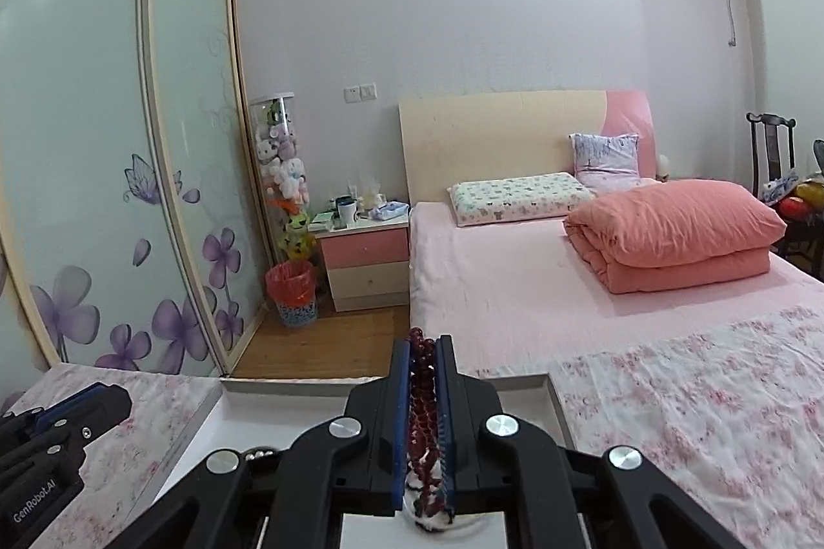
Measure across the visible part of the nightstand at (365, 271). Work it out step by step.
Real size: about 47.2 cm
Endpoints: (360, 218), (370, 307)
Size in the image = sqrt((370 - 360)^2 + (307 - 218)^2) = 90 px
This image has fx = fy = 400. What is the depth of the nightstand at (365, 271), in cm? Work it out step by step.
Distance = focal length * real size / size in the image = 400 * 47.2 / 90 = 209.8 cm
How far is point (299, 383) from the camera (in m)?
0.36
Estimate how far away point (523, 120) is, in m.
2.06
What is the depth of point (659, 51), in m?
1.96
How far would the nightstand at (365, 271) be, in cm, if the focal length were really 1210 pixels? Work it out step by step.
Distance = focal length * real size / size in the image = 1210 * 47.2 / 90 = 634.6 cm
